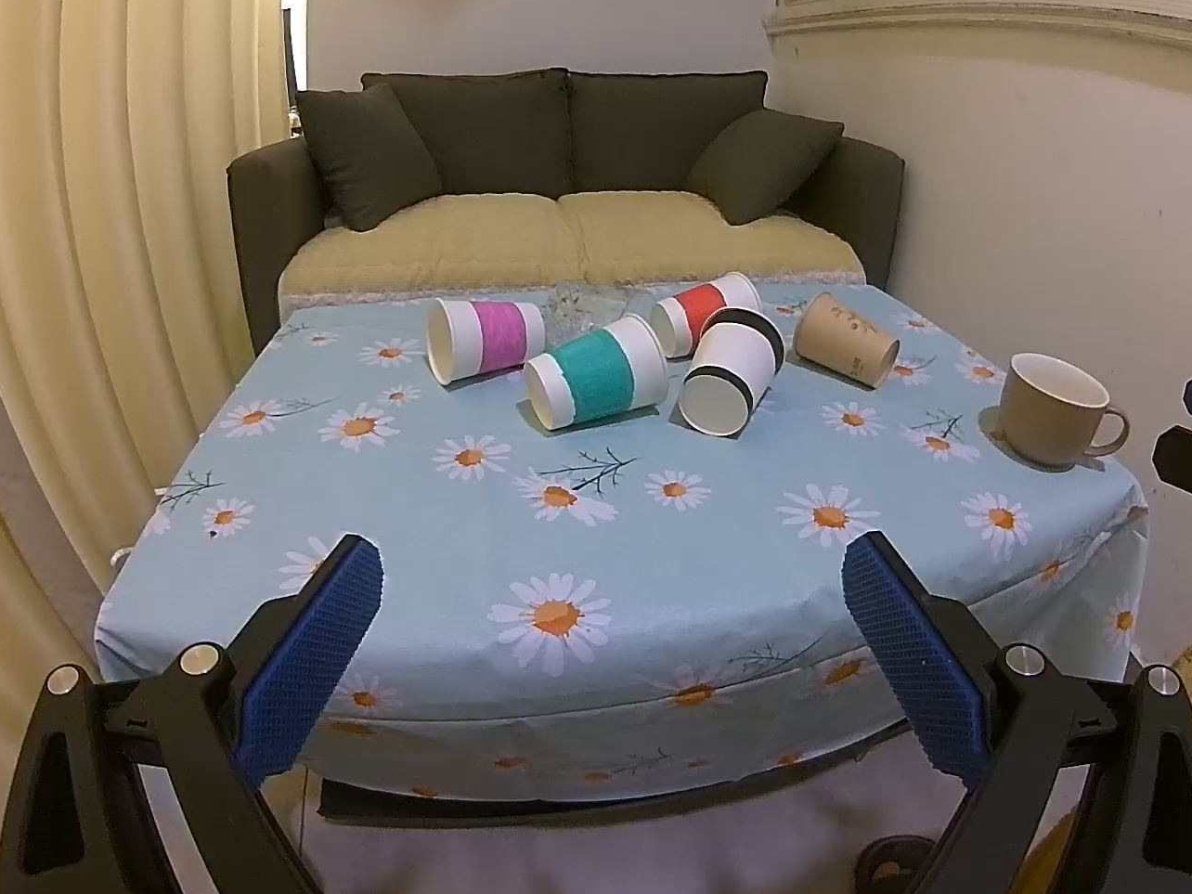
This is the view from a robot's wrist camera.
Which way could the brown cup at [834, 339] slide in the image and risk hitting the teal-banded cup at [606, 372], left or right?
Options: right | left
left
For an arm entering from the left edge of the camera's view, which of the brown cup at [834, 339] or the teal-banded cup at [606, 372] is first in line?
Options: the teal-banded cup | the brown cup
the teal-banded cup
